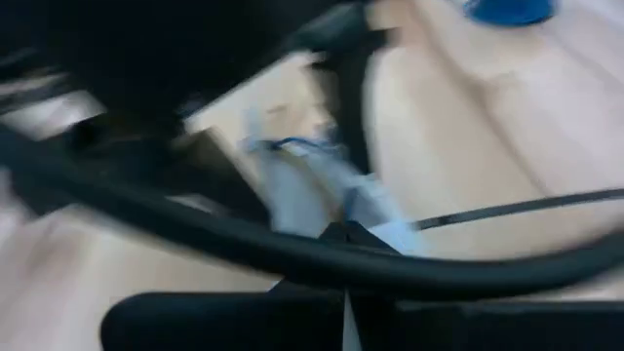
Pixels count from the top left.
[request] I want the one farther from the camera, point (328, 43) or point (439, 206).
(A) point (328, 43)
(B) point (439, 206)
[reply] B
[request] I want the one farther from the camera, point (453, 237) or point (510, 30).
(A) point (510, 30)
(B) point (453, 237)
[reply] A
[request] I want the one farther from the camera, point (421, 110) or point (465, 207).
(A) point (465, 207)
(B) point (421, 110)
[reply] B
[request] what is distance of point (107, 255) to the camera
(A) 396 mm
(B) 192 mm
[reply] B
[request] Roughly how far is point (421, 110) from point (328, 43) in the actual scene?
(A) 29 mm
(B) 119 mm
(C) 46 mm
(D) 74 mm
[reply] B
